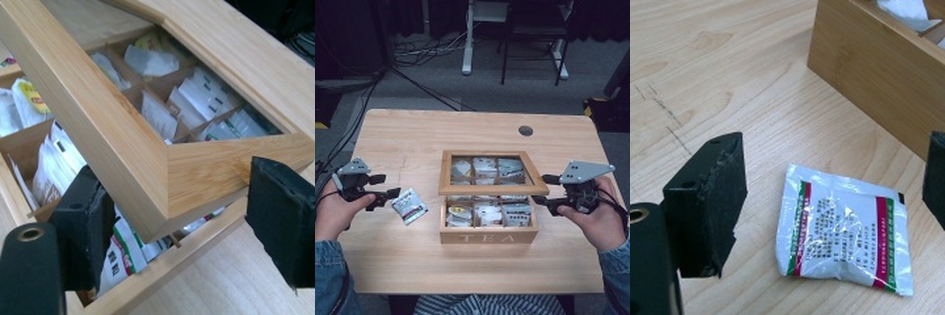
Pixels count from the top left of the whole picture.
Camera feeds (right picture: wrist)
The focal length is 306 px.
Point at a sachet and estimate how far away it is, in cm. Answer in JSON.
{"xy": [841, 231], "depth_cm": 17.9}
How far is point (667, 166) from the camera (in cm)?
19.7
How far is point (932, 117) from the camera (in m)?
0.206
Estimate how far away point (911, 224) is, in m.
0.201
